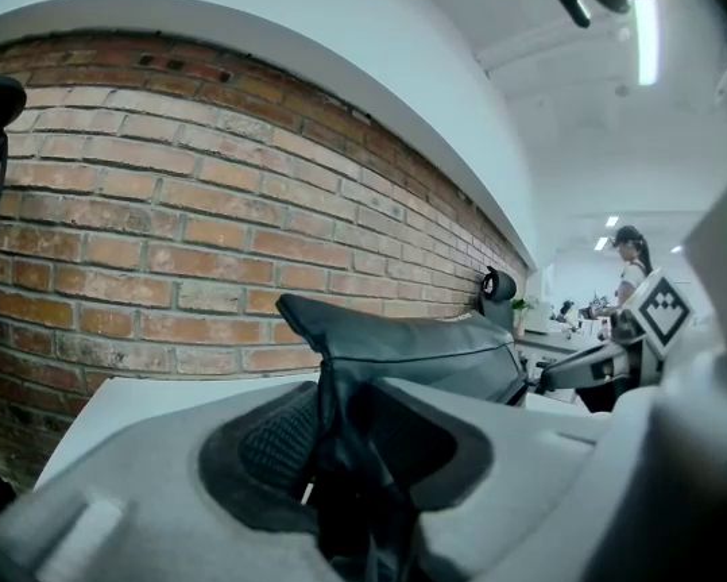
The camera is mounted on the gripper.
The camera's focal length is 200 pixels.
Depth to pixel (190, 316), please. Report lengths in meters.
0.282 meters
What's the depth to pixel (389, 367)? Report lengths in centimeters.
11.6 centimeters
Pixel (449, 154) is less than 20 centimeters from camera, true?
nope
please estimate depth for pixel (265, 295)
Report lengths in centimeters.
36.8 centimeters
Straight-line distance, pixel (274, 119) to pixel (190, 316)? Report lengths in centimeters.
43.6 centimeters
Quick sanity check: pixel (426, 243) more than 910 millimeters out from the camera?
nope
